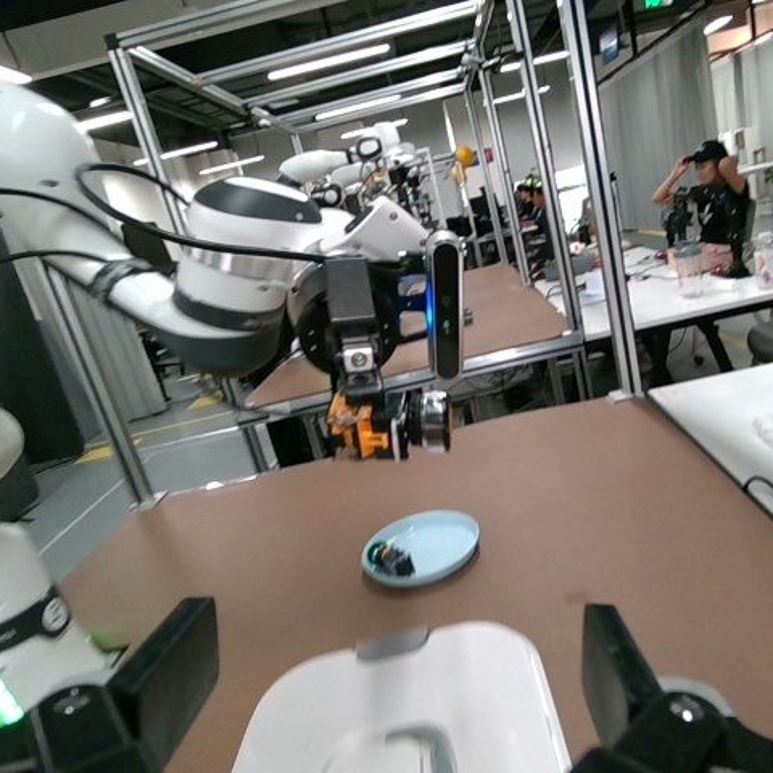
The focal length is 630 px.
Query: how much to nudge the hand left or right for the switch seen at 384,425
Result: left: 3.3 cm
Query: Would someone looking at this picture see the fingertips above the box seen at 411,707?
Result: yes
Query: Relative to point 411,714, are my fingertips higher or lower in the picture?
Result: higher
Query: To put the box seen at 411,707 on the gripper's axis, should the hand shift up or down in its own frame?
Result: down
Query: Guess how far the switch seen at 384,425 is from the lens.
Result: 47.0 cm
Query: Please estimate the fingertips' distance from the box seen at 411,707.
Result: 35.3 cm
